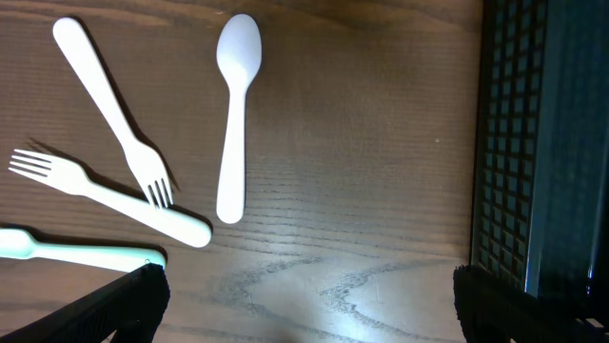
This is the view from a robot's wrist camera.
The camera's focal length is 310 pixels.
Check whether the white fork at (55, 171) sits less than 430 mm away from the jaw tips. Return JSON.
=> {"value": true}
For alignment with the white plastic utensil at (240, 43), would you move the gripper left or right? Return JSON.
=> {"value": "left"}
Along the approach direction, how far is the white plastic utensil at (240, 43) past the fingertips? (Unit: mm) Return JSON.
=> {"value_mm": 176}
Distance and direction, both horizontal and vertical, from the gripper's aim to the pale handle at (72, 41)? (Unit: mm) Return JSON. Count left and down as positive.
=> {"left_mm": 175, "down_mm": -59}
